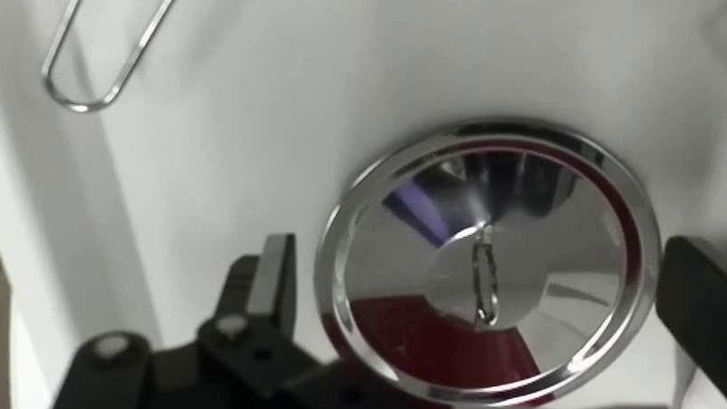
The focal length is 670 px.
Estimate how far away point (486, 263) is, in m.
0.196
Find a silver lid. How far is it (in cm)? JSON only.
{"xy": [393, 263], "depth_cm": 19.7}
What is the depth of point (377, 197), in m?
0.188
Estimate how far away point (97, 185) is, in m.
0.192
